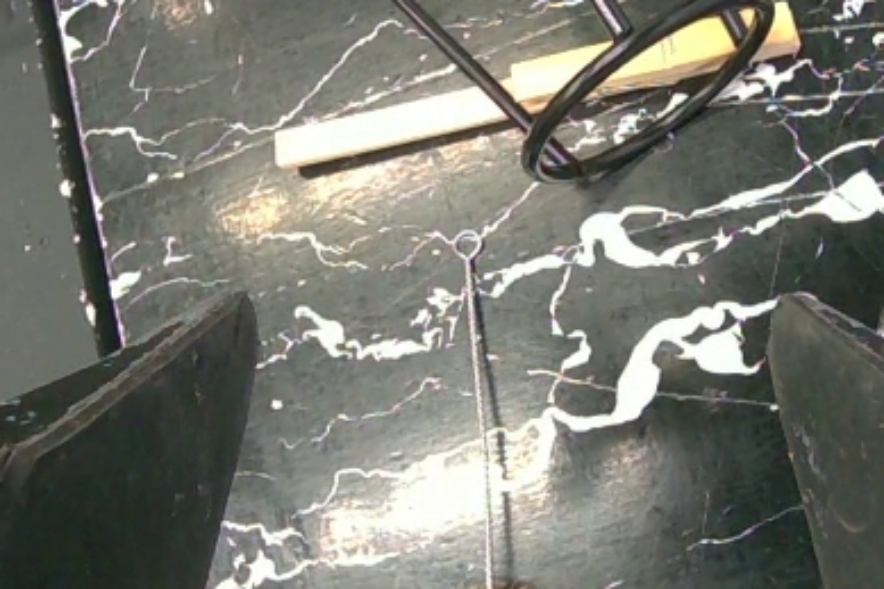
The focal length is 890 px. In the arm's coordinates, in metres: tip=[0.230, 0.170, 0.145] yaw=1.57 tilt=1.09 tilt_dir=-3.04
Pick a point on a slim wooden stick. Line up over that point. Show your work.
Slim wooden stick: at (689, 53)
Spot straight below the gripper: (605, 352)
Gap right in the picture ≈ 0.031 m
Gap up in the picture ≈ 0.089 m
Picture right, in the arm's axes = (cos(yaw), sin(yaw)) = (cos(1.57), sin(1.57)) = (0.001, 1.000)
Picture up, in the arm's axes = (-sin(yaw), cos(yaw)) = (-1.000, 0.001)
Move = gap right × picture right + gap up × picture up = 0.031 × (0.001, 1.000) + 0.089 × (-1.000, 0.001) = (-0.089, 0.031) m
Target = tip + move = (0.230, 0.170) + (-0.089, 0.031) = (0.141, 0.201) m
Length of the move = √((-0.089)² + 0.031²) = 0.094 m
Lined up to begin with (within 0.02 m)? 0.094 ≥ 0.02, so no
